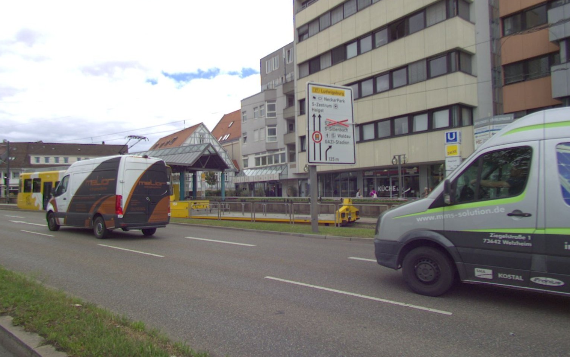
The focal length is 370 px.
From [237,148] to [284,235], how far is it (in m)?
49.3

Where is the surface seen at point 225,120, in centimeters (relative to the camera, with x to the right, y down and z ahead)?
(-1230, -1156, 7656)

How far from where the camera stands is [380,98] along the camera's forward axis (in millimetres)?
32028

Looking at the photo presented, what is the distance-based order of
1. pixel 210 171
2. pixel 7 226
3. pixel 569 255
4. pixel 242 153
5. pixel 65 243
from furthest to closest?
pixel 242 153, pixel 210 171, pixel 7 226, pixel 65 243, pixel 569 255

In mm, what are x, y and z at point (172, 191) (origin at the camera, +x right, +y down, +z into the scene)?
(-3460, 402, 11316)

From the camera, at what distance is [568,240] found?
4681 mm

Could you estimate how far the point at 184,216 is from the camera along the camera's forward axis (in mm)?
11687

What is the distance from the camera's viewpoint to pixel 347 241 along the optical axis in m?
12.7

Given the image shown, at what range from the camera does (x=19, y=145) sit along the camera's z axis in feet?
249

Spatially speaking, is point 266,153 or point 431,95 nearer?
point 431,95

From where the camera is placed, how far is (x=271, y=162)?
1849 inches

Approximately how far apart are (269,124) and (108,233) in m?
35.1

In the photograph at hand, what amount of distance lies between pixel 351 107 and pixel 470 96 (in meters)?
17.2

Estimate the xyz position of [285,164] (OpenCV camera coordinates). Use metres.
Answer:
(0.03, -1.54, 43.55)

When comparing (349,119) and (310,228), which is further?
(310,228)

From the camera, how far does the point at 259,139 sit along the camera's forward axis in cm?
4773

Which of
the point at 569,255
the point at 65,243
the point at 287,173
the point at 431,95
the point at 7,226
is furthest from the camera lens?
the point at 287,173

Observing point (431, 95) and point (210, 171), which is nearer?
point (431, 95)

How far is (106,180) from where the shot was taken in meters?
11.3

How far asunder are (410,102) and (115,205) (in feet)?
81.5

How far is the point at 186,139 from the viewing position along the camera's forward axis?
182 ft

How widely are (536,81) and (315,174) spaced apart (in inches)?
811

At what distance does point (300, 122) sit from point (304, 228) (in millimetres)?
25934
